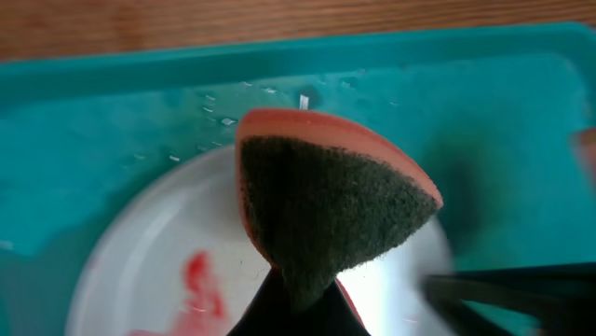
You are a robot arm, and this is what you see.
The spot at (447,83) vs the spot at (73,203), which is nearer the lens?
The spot at (73,203)
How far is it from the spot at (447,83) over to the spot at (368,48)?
Around 61 mm
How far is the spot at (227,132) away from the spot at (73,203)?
Around 84 mm
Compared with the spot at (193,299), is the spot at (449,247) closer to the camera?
No
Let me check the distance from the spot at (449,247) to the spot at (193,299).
Around 154 mm
